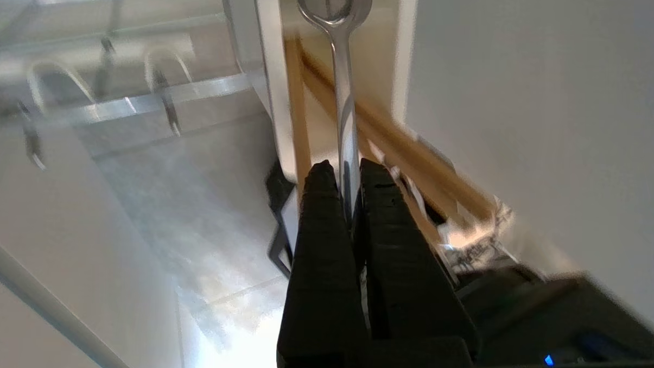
depth separation point [619, 111] to point [224, 335]: 1.111 m
straight-line distance point [401, 145] to the thin light-brown wooden chopsticks at [408, 158]: 0.009 m
nearer of the thin light-brown wooden chopsticks at [408, 158] and point [599, 221]: point [599, 221]
measured depth of point [566, 134]: 0.151 m
point [224, 335] to point [241, 274] straight line: 0.305 m
point [401, 145] distance from lens: 0.204 m
